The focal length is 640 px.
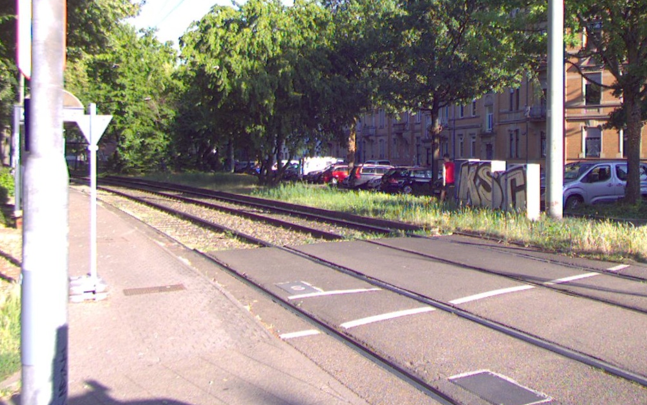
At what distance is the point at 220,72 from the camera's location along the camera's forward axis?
29.5 meters

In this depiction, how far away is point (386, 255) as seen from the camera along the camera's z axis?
9.91m

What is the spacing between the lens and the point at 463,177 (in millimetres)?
16341

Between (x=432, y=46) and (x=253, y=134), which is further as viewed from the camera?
(x=253, y=134)

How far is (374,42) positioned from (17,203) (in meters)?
18.5

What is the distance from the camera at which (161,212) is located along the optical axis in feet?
66.9

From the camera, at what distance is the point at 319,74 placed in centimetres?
2922

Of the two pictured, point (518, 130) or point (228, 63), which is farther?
point (518, 130)

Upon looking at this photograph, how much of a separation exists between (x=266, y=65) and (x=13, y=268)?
25.0 meters

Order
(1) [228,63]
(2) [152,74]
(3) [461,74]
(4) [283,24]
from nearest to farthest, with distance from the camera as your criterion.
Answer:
(3) [461,74]
(1) [228,63]
(4) [283,24]
(2) [152,74]

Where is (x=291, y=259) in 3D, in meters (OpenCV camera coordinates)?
(-0.47, 0.81, 9.76)

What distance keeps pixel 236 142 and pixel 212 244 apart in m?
23.6

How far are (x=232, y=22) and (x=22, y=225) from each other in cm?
1857

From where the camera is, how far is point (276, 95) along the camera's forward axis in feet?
97.3

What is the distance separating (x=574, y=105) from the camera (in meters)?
44.9

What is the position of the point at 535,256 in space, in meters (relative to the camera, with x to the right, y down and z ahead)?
(3.27, 0.80, 9.85)

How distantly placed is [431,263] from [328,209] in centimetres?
992

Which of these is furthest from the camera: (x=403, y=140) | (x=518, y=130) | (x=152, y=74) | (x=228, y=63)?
(x=403, y=140)

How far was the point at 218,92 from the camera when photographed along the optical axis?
31.3 metres

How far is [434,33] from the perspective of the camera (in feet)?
88.0

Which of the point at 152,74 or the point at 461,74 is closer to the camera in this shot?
the point at 461,74

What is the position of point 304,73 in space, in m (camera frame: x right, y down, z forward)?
(-0.89, -5.70, 29.16)

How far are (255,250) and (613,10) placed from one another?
12.4 meters
